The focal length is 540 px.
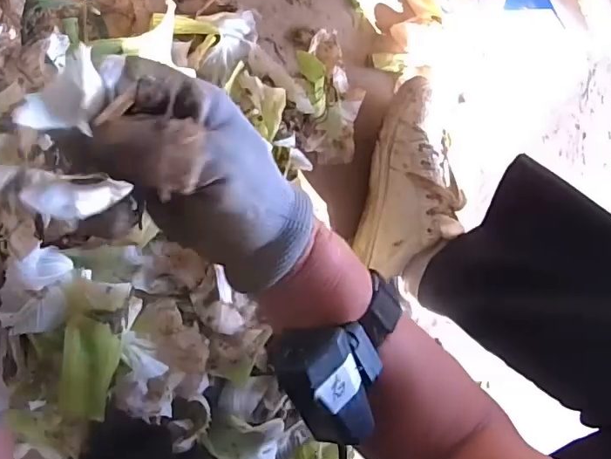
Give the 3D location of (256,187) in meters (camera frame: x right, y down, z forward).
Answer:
(-0.021, -0.018, 0.230)

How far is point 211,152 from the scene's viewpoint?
0.213 metres

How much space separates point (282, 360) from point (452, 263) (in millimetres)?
291

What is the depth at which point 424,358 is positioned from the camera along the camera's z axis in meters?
0.292

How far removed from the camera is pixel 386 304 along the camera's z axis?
0.286 meters

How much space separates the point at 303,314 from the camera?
10.76 inches

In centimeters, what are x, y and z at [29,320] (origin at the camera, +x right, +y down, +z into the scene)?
(-17.1, 5.8, 29.9)

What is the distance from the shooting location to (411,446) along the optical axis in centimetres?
29.3

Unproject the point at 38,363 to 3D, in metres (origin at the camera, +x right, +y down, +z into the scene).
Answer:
(-0.170, 0.088, 0.307)

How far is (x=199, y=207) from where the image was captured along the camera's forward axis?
0.749 ft

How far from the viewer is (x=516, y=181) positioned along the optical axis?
18.50 inches

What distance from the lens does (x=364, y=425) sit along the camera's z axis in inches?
10.49

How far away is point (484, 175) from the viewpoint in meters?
0.693
